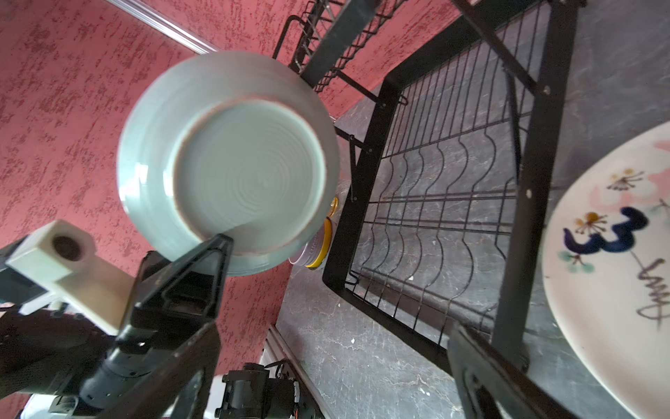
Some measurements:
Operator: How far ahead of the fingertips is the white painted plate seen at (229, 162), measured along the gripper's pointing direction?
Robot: ~0.123 m
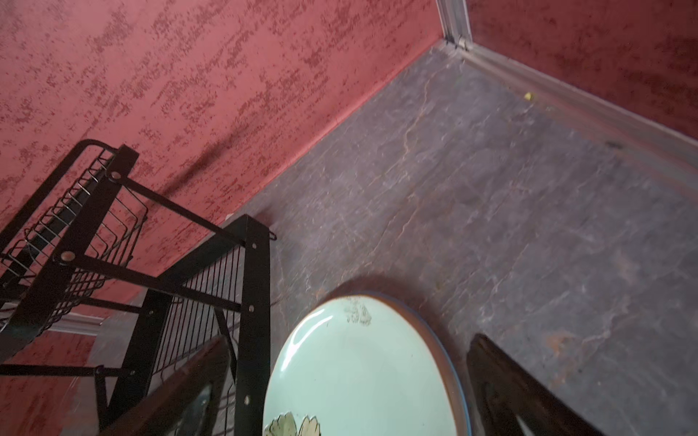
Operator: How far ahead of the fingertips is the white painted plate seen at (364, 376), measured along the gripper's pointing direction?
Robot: ~0.091 m
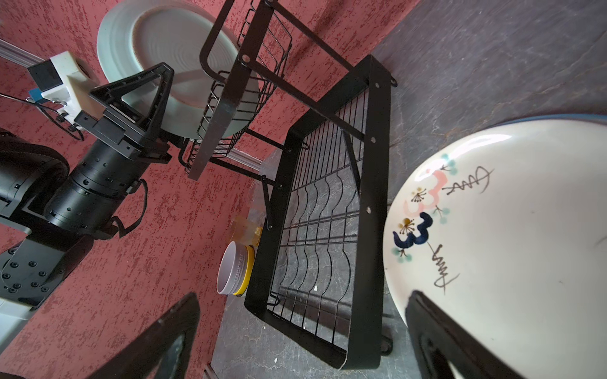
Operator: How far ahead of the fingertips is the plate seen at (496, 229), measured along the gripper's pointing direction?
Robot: ~0.082 m
